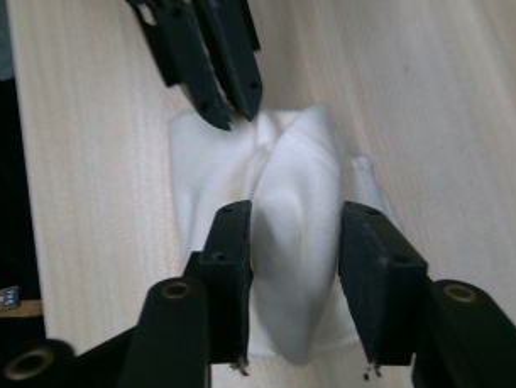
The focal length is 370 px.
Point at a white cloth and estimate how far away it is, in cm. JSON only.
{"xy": [279, 163], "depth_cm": 9.4}
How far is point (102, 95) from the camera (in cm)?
16.4
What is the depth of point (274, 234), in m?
0.092
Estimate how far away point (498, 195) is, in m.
0.139
